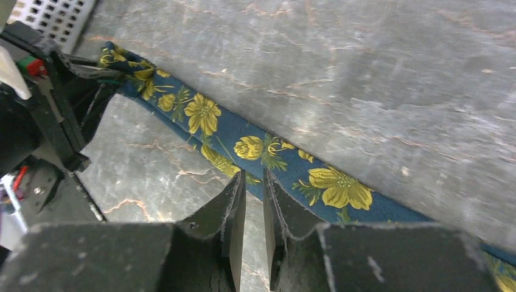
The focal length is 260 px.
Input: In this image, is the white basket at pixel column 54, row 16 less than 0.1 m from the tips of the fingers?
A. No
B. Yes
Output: A
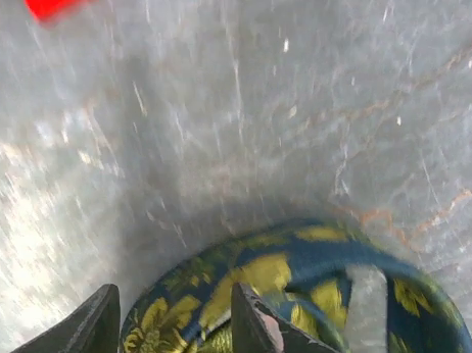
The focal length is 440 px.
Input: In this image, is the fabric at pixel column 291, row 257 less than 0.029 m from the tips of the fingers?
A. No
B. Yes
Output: A
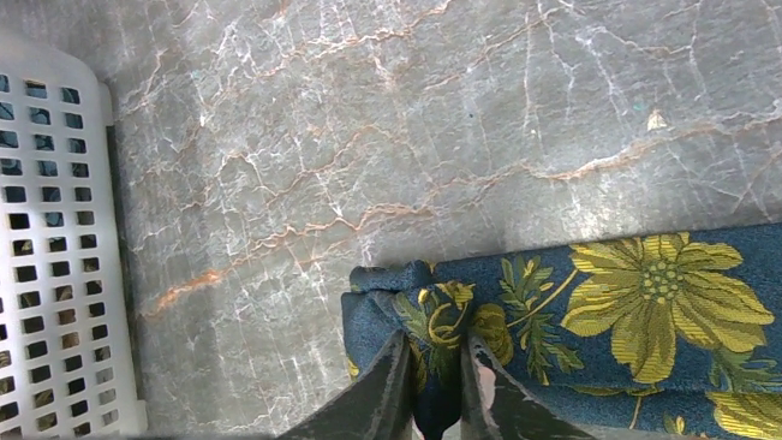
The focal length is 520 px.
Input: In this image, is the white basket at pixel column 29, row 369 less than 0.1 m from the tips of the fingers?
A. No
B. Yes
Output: A
